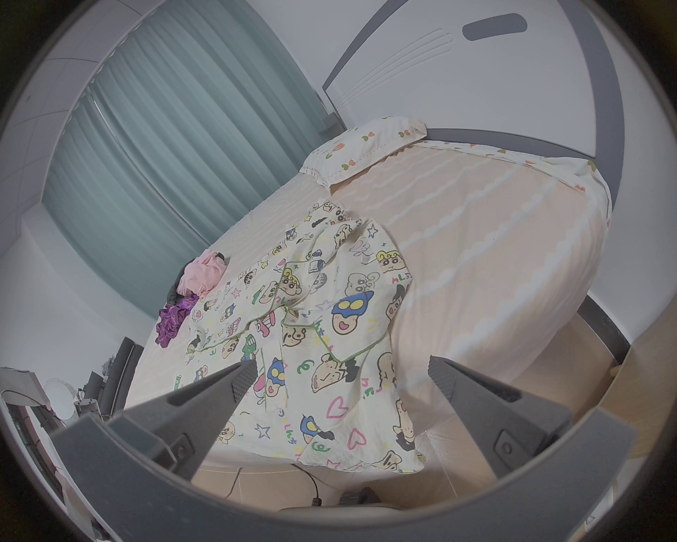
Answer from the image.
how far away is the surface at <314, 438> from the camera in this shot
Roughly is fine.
15 centimeters.
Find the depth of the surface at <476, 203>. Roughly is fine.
23 centimeters.
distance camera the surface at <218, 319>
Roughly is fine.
41 centimeters.
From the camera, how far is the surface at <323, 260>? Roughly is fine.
31 centimeters.
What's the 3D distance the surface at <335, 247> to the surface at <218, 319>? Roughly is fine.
36 centimeters.
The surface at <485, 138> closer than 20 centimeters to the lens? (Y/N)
N.
